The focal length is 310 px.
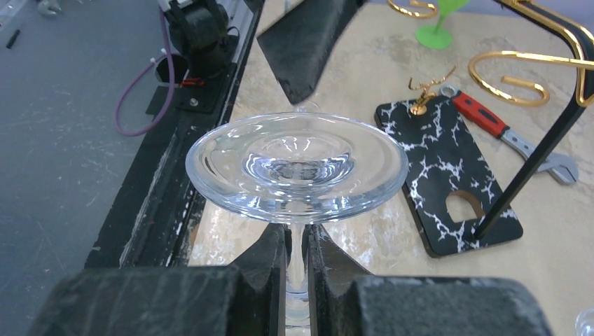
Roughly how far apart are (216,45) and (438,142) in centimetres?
40.6

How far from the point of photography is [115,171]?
1.560ft

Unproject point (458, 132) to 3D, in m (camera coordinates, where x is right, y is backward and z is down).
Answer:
(0.255, -0.496, -0.065)

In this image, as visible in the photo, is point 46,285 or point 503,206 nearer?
point 503,206

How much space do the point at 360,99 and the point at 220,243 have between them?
343 mm

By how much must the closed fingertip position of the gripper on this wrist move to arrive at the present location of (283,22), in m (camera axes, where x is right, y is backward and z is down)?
(-0.010, -0.033, -0.116)

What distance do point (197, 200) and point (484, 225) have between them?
40.2 cm

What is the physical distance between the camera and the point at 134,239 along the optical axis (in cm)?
42.8

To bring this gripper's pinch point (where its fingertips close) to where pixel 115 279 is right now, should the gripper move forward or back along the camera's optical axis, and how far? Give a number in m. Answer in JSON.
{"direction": "back", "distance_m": 0.116}

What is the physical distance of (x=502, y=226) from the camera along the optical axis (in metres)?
0.422

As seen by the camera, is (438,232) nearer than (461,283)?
No

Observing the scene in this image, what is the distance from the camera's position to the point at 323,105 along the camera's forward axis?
543mm

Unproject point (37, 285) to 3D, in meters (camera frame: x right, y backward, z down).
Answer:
(-0.349, -0.396, 0.149)

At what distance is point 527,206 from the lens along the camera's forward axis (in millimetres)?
457

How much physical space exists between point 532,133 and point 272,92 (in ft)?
1.514

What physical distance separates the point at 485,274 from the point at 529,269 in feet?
0.213

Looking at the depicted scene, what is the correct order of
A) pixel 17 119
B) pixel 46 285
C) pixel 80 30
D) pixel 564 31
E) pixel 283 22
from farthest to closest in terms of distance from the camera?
pixel 80 30 → pixel 17 119 → pixel 46 285 → pixel 564 31 → pixel 283 22

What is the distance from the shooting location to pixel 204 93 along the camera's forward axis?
0.548 meters

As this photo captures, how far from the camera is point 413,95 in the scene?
55.8 cm

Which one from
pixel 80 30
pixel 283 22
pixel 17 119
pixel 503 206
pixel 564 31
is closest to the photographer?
pixel 283 22

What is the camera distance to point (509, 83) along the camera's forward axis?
57.2cm

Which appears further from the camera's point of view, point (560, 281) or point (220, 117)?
point (220, 117)

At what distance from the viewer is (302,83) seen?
0.150 metres

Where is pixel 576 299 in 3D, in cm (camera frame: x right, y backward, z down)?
(36.1, -39.7, 16.9)

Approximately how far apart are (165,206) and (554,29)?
0.493 m

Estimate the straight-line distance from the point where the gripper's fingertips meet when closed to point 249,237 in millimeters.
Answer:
299

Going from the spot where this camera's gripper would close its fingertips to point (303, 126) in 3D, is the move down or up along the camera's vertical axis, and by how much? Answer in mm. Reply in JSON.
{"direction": "up", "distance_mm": 44}
